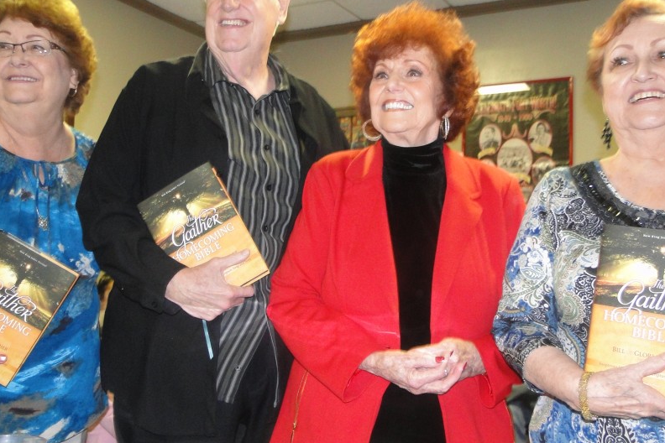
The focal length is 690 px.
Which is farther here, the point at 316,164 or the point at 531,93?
the point at 531,93

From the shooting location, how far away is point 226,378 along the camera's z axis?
1769 millimetres

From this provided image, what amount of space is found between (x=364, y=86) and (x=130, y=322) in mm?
929

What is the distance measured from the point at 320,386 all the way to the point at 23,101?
1118 mm

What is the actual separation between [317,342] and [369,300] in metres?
0.17

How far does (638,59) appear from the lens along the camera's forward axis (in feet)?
5.00

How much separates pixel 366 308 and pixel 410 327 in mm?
117

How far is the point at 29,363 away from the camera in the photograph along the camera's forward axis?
1763 mm

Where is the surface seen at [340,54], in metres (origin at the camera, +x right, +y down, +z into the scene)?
(0.08, -1.64, 6.73)

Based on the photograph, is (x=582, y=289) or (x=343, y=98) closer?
(x=582, y=289)

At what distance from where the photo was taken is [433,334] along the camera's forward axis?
1.69 meters

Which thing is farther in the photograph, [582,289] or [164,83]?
[164,83]

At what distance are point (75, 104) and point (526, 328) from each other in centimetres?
149

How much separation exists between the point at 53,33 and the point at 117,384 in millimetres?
1005

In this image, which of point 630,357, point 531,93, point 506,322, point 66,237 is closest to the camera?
point 630,357

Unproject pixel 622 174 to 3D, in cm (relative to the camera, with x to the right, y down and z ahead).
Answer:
(64, -10, 153)

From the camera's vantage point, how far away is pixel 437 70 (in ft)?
6.34

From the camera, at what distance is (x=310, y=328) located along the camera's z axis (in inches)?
66.3

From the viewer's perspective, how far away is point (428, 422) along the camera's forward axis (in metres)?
1.66

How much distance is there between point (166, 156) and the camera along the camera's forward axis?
71.3 inches

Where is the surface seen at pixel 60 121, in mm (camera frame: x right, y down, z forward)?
(-810, -299, 2021)

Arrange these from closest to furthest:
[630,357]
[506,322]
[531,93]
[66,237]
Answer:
1. [630,357]
2. [506,322]
3. [66,237]
4. [531,93]

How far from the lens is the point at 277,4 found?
2.11 metres
